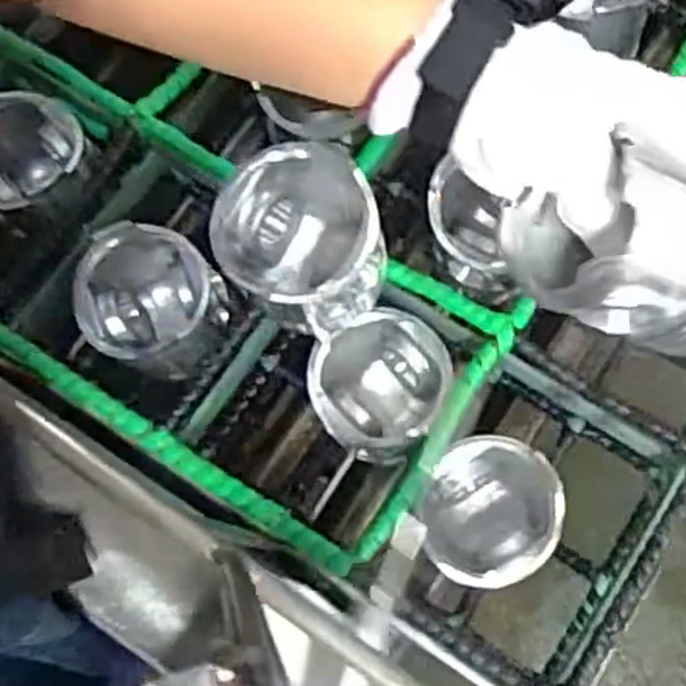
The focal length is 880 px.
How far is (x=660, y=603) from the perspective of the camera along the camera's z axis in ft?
3.92

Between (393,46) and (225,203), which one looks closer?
(393,46)

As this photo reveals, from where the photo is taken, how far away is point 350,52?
356mm

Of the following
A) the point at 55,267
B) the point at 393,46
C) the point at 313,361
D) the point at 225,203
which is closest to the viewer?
the point at 393,46

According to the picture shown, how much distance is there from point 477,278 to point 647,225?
0.22 metres

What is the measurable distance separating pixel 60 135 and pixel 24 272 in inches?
3.64

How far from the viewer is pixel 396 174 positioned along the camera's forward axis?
0.62 m

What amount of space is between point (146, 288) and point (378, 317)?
0.17 metres

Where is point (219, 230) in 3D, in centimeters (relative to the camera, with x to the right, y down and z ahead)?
(-6.0, -5.7, 45.1)

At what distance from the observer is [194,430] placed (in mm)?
537

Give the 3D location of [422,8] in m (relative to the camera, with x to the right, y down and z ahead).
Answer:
(0.033, -0.135, 0.352)

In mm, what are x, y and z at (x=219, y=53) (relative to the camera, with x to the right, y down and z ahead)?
(-49, -119, 368)

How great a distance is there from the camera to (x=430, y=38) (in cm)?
34.8

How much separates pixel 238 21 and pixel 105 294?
24.9 cm

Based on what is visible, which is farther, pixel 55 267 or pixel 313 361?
pixel 55 267

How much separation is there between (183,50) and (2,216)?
0.27m

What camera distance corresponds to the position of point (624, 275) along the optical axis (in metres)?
0.34

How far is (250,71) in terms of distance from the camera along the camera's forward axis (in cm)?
37.5

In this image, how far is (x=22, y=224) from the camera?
1.949ft

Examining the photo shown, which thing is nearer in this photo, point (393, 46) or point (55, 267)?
point (393, 46)

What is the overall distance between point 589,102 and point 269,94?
0.25 meters

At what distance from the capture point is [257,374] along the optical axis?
602 millimetres

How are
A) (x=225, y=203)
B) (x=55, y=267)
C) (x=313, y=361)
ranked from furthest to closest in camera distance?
(x=55, y=267) > (x=313, y=361) > (x=225, y=203)
